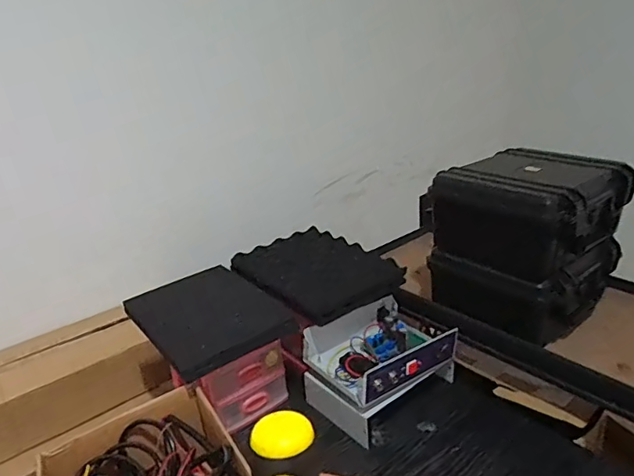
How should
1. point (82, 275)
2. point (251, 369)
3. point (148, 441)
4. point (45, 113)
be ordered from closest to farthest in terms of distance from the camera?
point (148, 441) → point (251, 369) → point (45, 113) → point (82, 275)

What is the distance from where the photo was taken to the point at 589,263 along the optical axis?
0.786 meters

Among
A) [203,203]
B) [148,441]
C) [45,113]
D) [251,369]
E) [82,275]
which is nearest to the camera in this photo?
[148,441]

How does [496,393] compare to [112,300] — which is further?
[112,300]

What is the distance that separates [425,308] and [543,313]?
0.190m

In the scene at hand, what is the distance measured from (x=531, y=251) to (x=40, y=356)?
918 mm

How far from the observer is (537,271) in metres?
0.735

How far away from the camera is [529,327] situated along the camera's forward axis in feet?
2.629

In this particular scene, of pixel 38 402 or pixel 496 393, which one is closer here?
pixel 496 393

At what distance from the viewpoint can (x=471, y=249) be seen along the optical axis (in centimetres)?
80.7

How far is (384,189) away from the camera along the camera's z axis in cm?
145.4

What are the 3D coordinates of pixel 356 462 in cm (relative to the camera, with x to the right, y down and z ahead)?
(5.8, 32.4, 71.7)

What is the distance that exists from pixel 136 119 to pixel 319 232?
0.431 metres

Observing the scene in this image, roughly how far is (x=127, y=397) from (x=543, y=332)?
0.790 meters

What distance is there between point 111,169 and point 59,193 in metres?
0.106

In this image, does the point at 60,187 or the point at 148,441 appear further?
the point at 60,187

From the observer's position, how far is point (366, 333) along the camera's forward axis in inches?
32.46

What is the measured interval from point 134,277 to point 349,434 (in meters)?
0.565

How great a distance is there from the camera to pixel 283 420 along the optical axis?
208 mm

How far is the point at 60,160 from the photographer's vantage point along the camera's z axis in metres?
0.928

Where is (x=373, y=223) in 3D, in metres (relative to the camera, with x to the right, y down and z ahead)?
(0.169, -0.043, 1.488)

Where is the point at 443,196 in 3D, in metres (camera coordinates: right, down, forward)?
(0.203, -0.067, 0.795)

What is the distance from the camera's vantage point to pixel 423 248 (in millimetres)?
989
